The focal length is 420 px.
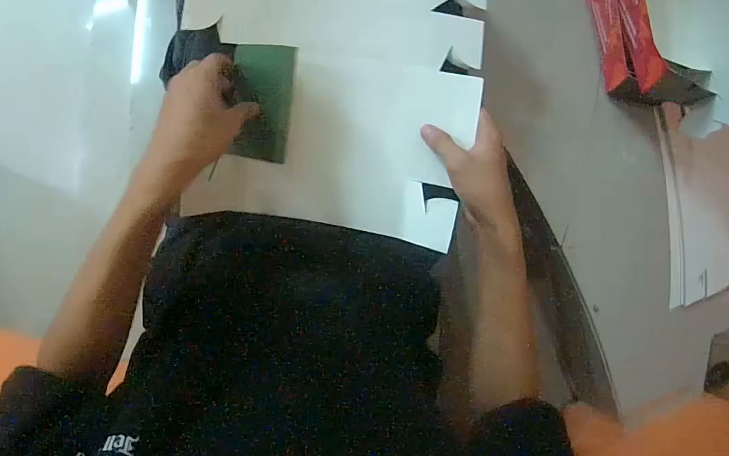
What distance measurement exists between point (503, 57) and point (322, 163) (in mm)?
285

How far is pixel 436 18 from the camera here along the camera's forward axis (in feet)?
1.227

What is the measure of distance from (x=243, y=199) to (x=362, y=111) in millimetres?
148

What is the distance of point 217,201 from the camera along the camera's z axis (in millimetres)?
405

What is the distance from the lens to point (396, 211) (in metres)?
0.422

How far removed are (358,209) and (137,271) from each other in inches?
8.65

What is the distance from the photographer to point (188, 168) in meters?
0.281

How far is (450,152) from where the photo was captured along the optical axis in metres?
0.361

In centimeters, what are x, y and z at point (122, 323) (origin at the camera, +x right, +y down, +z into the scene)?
(-19.5, 8.6, 30.1)

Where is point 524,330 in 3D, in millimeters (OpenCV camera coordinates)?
(163, 103, 391)

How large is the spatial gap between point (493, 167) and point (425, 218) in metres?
0.087

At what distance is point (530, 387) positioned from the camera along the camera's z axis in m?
0.398

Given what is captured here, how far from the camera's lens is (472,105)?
0.382 metres

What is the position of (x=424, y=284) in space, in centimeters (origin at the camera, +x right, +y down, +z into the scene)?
(6.7, 6.2, 45.4)

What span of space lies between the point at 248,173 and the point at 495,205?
239 mm

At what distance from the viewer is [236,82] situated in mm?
361

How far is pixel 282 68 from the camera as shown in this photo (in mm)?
352

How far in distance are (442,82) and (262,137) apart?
182 mm
